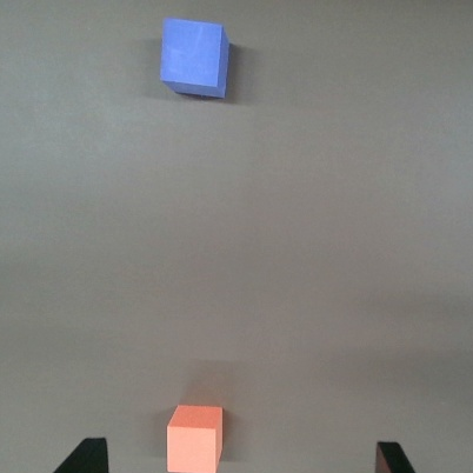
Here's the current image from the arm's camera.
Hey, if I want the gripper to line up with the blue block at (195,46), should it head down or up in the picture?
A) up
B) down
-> A
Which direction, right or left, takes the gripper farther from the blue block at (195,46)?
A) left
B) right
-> B
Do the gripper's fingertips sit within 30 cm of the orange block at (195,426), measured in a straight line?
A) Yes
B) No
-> B
